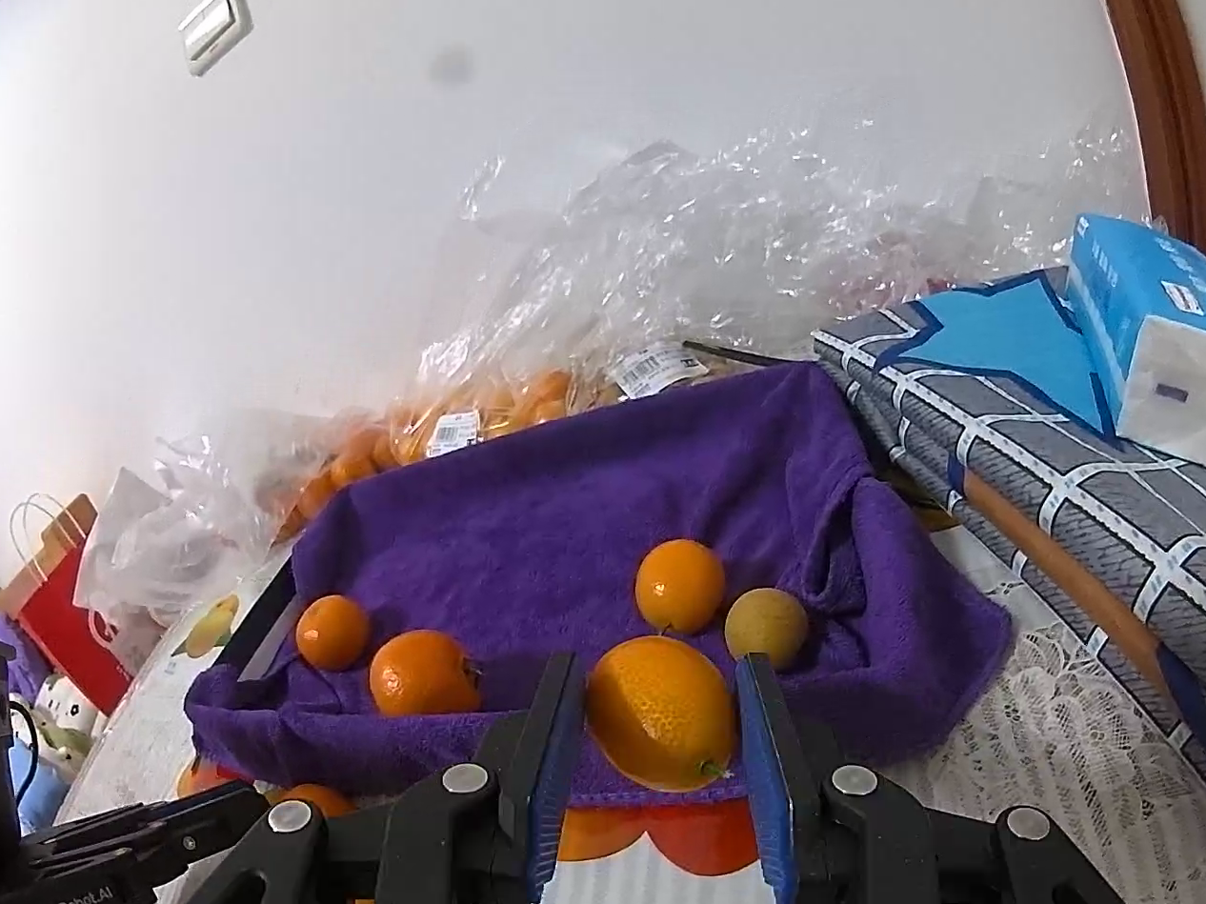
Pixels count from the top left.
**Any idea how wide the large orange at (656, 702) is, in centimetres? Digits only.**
2.8

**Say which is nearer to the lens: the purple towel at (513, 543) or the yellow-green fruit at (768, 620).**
yellow-green fruit

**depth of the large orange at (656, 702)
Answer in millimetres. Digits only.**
109

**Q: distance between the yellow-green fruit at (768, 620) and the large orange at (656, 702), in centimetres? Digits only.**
7.6

